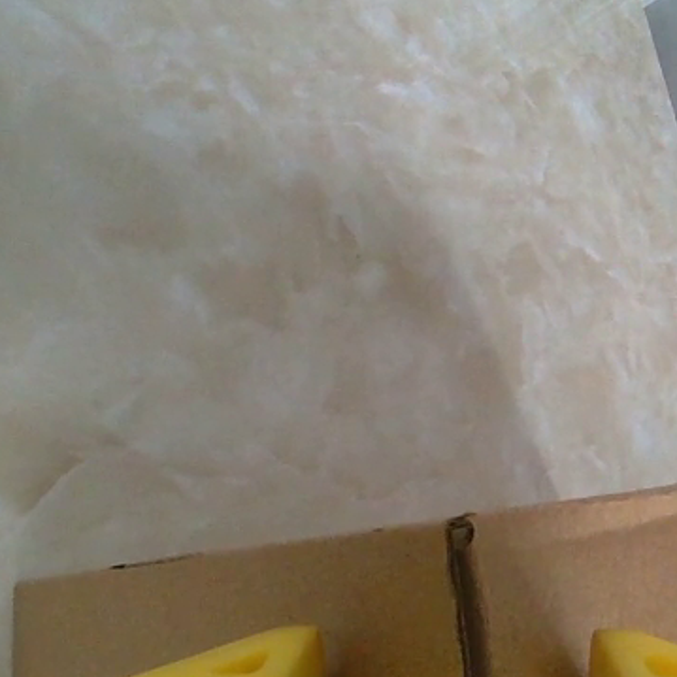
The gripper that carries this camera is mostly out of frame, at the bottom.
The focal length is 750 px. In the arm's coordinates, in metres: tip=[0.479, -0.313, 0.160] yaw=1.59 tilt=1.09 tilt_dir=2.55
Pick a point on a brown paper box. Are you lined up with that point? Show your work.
Brown paper box: pixel (459, 623)
Where the gripper would land if it went straight down: (455, 665)
Offset right in the picture ≈ -0.007 m
Offset up in the picture ≈ 0.004 m
Picture right, in the arm's axes = (cos(yaw), sin(yaw)) = (cos(1.59), sin(1.59)) = (-0.019, 1.000)
Picture up, in the arm's axes = (-sin(yaw), cos(yaw)) = (-1.000, -0.019)
Move = offset right × picture right + offset up × picture up = -0.007 × (-0.019, 1.000) + 0.004 × (-1.000, -0.019) = (-0.004, -0.007) m
Target = tip + move = (0.479, -0.313) + (-0.004, -0.007) = (0.475, -0.320) m
Distance to move = √((-0.004)² + (-0.007)²) = 0.008 m
Lined up (within 0.02 m)? 0.008 < 0.02, so yes
